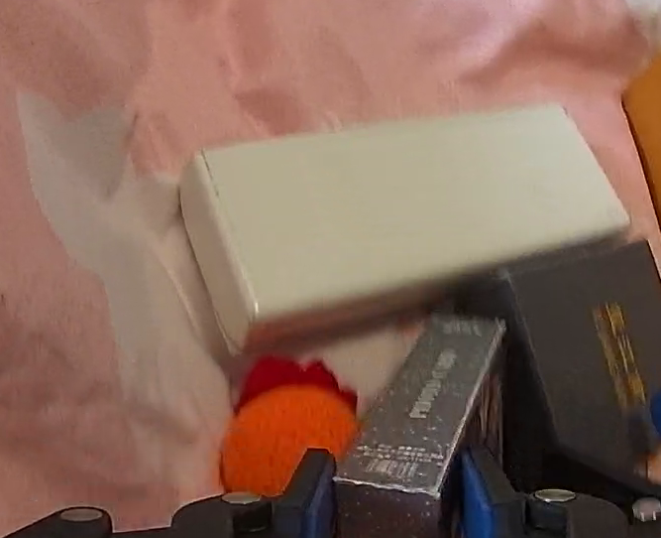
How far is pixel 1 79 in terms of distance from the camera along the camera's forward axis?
0.159 metres

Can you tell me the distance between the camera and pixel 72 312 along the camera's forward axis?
158 millimetres

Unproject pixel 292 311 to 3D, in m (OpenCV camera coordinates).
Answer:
(-0.011, 0.012, 0.210)

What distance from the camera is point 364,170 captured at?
9.34 inches

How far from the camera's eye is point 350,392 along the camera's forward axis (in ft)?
0.712

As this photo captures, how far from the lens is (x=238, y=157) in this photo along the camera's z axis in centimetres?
22.5

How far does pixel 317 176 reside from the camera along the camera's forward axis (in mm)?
231

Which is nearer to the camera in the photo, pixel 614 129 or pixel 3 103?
pixel 3 103

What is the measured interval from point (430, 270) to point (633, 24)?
199 millimetres

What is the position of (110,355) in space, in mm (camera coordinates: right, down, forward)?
(-52, 20, 170)

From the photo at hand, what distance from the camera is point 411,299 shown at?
9.17 inches

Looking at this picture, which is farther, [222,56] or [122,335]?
[222,56]

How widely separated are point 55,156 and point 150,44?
90 millimetres

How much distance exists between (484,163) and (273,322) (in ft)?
0.323

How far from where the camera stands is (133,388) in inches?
6.94

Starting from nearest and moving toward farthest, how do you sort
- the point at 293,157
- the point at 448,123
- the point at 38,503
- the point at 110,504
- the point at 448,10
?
the point at 38,503
the point at 110,504
the point at 293,157
the point at 448,123
the point at 448,10

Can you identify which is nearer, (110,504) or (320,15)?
(110,504)

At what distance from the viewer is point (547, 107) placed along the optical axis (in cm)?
28.1

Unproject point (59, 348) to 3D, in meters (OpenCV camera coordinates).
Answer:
(-0.059, 0.017, 0.153)

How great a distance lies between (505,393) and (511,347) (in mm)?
15

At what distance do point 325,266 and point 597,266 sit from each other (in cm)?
9.8

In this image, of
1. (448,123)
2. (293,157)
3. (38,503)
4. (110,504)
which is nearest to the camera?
(38,503)

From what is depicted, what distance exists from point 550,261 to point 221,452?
0.121m
